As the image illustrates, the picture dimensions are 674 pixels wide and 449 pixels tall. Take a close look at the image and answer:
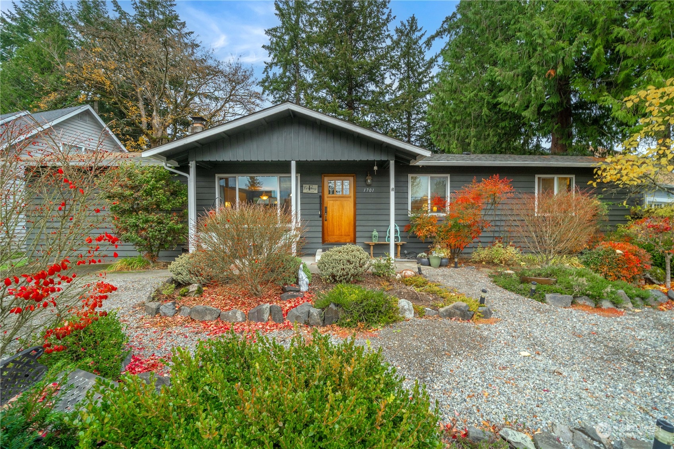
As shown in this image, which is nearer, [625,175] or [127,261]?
[625,175]

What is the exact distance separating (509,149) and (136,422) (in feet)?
53.7

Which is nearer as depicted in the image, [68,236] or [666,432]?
[666,432]

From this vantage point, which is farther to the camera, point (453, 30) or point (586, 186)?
point (453, 30)

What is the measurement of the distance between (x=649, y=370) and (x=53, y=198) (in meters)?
6.24

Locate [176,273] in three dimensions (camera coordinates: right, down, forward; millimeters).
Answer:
(-2682, 819, 4723)

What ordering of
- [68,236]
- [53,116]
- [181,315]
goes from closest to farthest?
[68,236] < [181,315] < [53,116]

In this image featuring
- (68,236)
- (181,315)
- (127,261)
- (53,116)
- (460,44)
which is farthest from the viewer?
(460,44)

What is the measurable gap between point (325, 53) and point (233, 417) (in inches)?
738

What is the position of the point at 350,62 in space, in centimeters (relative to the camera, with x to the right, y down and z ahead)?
(77, -928, 1609)

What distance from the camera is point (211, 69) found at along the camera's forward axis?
14.5 metres

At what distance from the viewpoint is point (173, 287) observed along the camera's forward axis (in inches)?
177

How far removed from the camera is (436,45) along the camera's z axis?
17.4 meters

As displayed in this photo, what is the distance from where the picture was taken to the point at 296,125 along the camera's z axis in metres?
6.59

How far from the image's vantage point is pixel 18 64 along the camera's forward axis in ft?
49.1

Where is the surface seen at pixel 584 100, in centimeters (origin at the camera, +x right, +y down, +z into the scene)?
(1018, -510, 1159)

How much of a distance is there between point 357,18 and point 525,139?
11.8 meters

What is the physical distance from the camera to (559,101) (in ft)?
38.0

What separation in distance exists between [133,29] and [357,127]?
1451cm

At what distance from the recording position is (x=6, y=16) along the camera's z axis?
16984 millimetres

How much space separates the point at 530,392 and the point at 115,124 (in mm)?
19714

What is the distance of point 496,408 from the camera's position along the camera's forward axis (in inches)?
85.4

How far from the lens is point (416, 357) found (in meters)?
2.83
